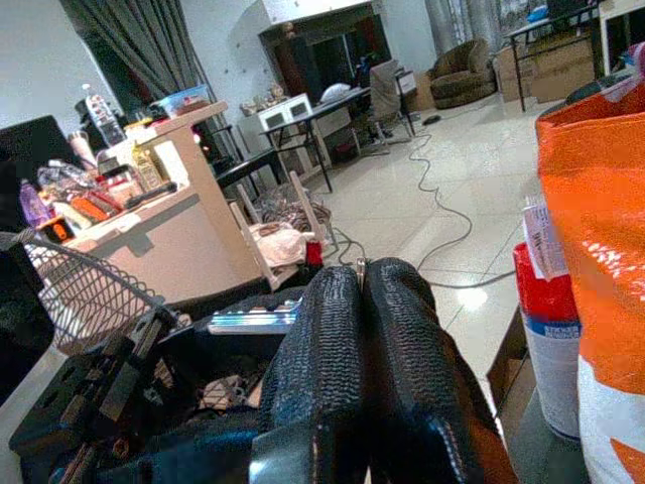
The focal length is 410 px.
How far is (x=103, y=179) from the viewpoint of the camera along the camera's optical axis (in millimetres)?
1220

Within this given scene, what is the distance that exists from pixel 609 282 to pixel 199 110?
4.078ft

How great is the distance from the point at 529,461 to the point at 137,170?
3.943 ft

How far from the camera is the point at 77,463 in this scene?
10.6 centimetres

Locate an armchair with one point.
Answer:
[470, 72]

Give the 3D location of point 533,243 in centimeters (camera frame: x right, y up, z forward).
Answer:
(13.4, -0.3, 25.5)

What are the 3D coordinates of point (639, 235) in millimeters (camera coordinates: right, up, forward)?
(135, 2, 171)

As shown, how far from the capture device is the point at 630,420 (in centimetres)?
20.3

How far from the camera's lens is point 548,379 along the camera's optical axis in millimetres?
359

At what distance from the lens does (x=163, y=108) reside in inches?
48.73

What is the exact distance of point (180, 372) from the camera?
15.4cm

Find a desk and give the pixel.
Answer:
(324,110)

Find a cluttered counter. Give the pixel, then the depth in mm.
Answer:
(151, 201), 1199 mm

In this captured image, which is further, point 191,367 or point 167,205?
point 167,205

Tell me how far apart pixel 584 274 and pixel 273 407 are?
20.8 centimetres

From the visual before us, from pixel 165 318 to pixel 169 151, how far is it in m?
1.171

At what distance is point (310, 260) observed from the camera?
147.1 cm

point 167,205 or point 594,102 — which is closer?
point 594,102

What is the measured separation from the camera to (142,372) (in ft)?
0.446
